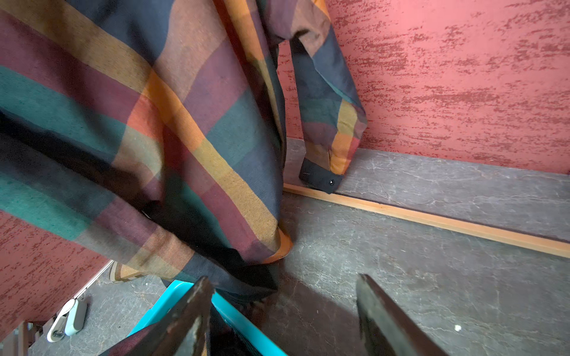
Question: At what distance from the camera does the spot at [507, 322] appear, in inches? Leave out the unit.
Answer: 9.2

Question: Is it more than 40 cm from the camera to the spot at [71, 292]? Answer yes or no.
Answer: Yes

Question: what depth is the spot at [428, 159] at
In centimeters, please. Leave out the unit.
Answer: 41.3

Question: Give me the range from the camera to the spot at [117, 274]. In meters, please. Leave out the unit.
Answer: 0.437

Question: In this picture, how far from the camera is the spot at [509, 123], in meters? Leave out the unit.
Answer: 0.314

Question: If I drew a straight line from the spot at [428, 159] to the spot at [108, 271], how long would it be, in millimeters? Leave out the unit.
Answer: 780

